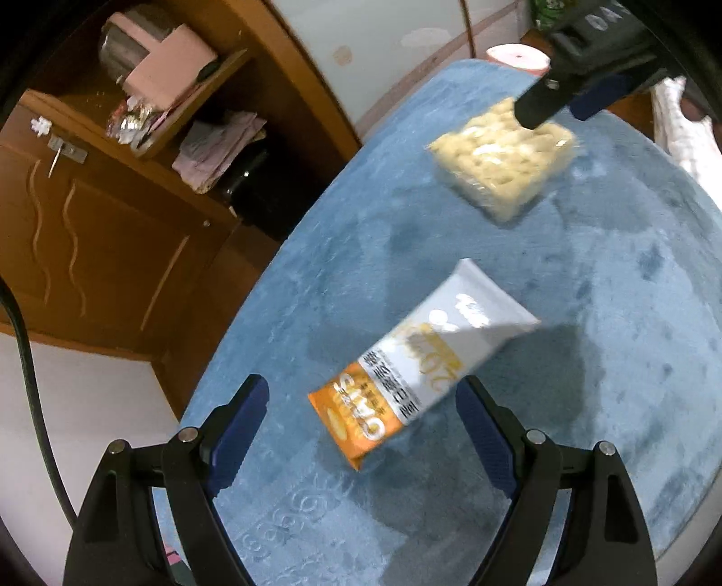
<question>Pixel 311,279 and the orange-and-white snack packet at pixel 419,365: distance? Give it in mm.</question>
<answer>95</answer>
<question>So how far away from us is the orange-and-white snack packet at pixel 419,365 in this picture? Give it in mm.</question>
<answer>131</answer>
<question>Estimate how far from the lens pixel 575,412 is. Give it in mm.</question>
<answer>111</answer>
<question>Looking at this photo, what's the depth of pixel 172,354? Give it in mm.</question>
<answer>1207</answer>
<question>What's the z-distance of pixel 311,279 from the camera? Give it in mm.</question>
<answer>186</answer>
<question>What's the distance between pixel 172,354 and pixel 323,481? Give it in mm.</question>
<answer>1430</answer>
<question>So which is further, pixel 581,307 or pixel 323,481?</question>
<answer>pixel 323,481</answer>
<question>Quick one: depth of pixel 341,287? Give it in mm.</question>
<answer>177</answer>
